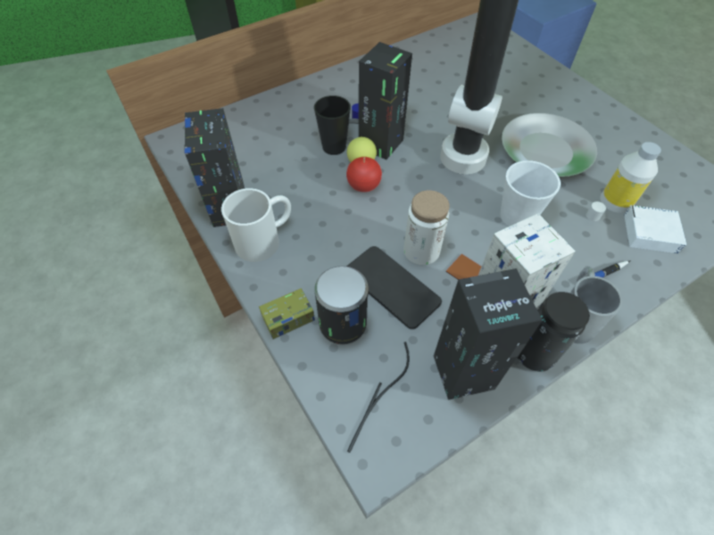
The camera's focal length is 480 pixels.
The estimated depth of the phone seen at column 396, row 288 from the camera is 77.7 cm.
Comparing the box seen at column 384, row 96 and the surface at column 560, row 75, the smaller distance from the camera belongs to the box seen at column 384, row 96.
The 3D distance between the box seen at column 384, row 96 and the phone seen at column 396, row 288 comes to 33.9 cm.
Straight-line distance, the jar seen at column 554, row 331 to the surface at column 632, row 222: 36.0 cm.
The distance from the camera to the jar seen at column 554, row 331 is 61.1 cm.
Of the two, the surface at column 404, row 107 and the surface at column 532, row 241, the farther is the surface at column 404, row 107.
